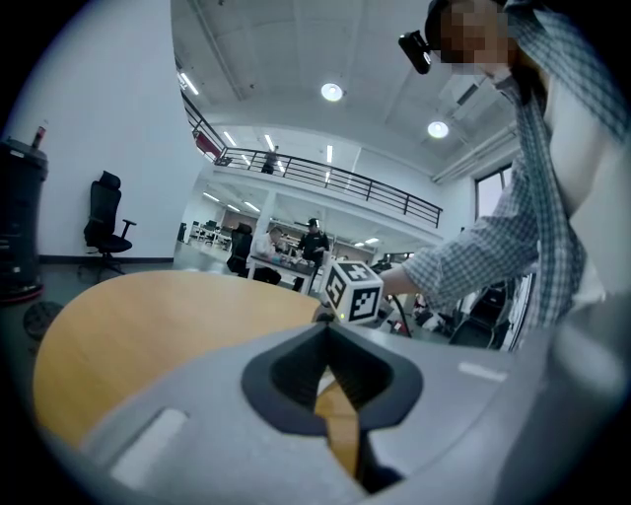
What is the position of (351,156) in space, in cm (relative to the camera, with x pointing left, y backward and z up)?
(-130.4, -524.3, 374.0)

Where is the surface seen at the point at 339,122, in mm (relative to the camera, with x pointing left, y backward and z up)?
(-673, -3860, 4091)

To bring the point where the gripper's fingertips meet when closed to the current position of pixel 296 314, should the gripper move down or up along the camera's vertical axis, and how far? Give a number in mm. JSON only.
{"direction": "down", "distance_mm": 207}

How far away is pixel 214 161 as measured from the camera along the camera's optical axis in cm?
372.6

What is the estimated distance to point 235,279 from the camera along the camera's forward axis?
0.72 m

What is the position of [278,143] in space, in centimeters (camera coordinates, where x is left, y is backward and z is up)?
(168.7, -535.0, 451.2)

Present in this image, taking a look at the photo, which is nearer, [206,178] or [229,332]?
[229,332]

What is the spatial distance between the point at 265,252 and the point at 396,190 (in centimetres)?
422.4

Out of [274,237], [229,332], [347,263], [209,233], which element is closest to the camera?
[347,263]

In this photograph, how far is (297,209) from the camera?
481.0 centimetres

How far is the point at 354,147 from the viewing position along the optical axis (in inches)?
186.48

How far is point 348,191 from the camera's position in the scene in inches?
165.50

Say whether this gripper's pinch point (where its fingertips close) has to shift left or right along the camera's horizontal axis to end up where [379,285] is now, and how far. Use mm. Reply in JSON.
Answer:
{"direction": "right", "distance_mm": 84}

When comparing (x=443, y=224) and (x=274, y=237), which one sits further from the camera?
(x=443, y=224)

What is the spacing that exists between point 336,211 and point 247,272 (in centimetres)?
282.9

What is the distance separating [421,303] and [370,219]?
2885 millimetres

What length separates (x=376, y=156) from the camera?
13.971 ft

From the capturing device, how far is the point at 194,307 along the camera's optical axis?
13.71 inches

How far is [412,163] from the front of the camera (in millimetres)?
4025

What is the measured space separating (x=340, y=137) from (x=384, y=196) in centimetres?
232.4

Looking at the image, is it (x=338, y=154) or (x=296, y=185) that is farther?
(x=338, y=154)

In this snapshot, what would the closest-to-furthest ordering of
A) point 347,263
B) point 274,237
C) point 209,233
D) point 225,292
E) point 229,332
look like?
point 347,263 → point 229,332 → point 225,292 → point 274,237 → point 209,233

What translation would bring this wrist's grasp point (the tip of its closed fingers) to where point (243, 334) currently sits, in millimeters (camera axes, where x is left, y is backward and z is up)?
(205, -222, -167)

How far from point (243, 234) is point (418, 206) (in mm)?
4973

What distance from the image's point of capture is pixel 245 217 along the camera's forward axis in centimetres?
628.1

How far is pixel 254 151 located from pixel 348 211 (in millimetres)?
3481

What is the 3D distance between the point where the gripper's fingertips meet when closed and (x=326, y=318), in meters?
0.19
